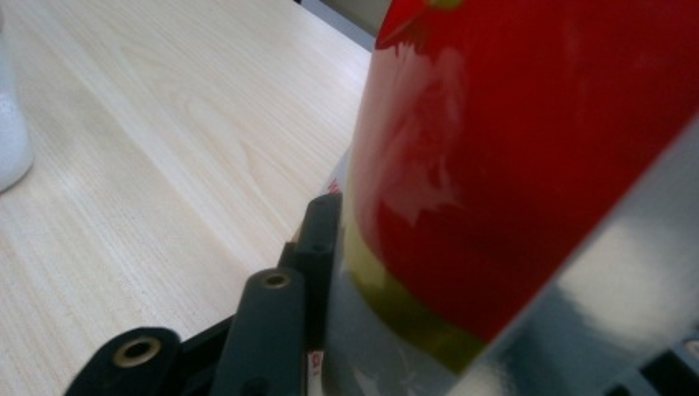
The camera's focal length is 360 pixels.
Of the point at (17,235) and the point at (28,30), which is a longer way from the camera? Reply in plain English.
That would be the point at (28,30).
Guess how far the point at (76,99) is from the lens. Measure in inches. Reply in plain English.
10.1 in or so.
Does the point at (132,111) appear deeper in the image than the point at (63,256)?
yep
